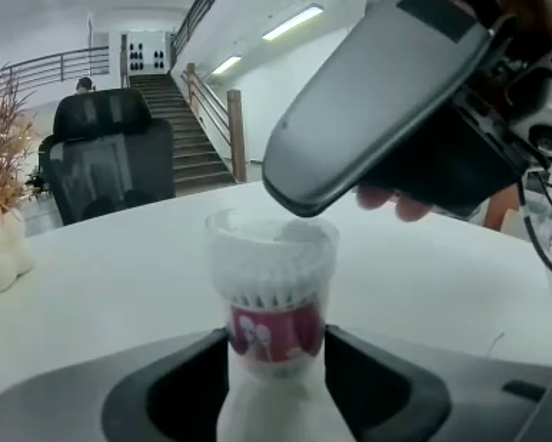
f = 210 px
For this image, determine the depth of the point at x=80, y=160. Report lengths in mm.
Estimated at 596mm.
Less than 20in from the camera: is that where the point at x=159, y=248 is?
yes
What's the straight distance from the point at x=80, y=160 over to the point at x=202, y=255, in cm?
Estimated: 75.0cm.
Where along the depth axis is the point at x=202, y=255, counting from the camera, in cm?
It's 23.9cm away.
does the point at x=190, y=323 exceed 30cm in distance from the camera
no
